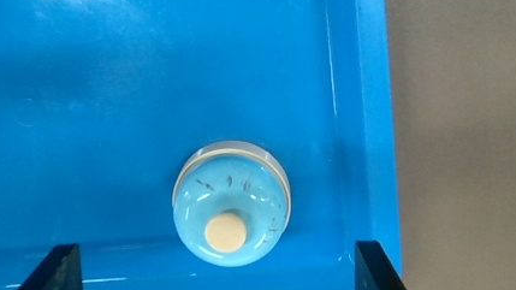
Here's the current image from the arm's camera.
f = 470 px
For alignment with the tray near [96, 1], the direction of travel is left.
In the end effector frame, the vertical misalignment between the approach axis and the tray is 92 millimetres up.
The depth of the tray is 249 millimetres.
